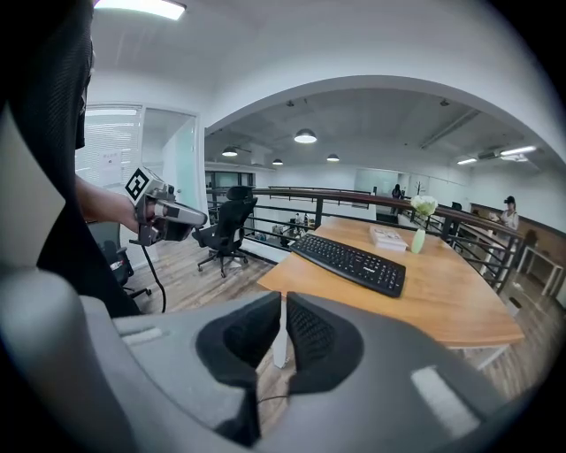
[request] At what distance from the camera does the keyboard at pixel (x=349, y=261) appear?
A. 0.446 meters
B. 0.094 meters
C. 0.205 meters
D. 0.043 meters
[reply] A. 0.446 meters
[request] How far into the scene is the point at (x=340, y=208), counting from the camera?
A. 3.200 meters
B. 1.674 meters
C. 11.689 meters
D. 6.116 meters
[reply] D. 6.116 meters
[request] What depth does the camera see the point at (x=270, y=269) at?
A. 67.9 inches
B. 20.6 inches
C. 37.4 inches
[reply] A. 67.9 inches
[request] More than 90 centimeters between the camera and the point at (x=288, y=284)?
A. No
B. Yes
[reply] A. No
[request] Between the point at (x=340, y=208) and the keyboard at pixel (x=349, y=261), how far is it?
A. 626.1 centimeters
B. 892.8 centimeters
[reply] A. 626.1 centimeters
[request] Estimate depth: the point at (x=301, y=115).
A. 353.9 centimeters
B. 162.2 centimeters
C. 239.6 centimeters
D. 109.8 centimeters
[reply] A. 353.9 centimeters
